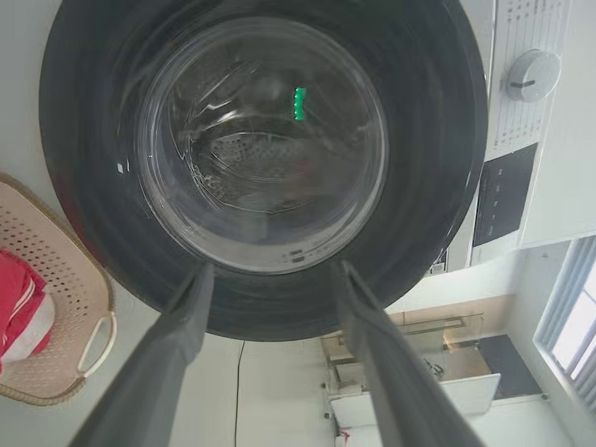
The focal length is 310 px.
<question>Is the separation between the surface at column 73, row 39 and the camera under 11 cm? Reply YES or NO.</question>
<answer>NO</answer>
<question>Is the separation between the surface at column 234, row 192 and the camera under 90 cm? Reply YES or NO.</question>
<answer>YES</answer>
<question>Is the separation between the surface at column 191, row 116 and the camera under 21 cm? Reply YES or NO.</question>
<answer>NO</answer>
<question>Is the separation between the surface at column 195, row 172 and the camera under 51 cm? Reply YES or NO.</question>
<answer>YES</answer>
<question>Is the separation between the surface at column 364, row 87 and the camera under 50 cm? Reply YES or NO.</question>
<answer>YES</answer>
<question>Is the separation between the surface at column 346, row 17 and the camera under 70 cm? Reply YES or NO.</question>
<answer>YES</answer>
